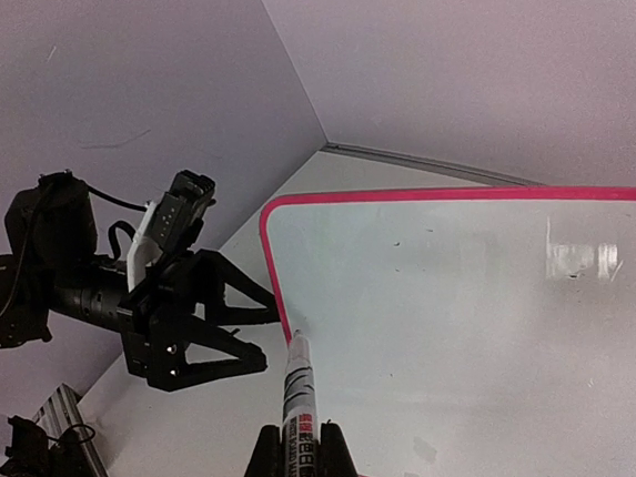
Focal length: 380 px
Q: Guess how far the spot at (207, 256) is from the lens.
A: Close to 30.5 centimeters.
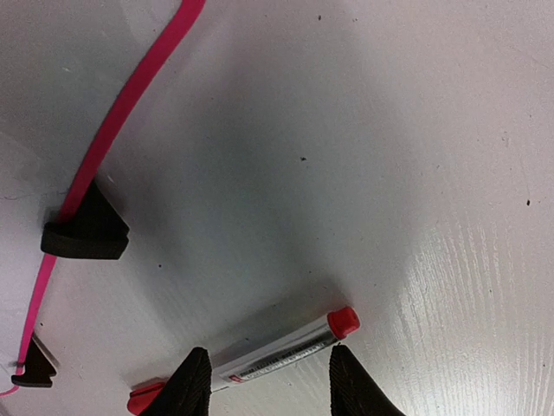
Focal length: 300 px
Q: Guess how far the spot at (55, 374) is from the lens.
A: Close to 15.2 centimeters.
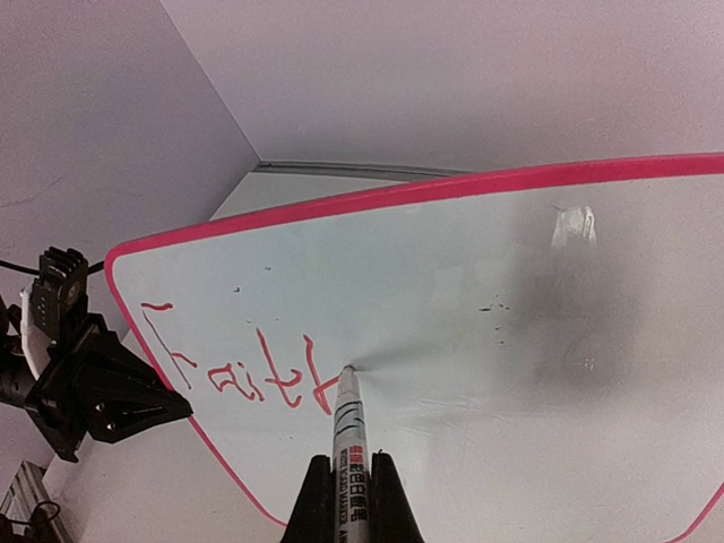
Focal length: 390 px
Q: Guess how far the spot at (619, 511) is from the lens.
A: Close to 16.6 centimeters.
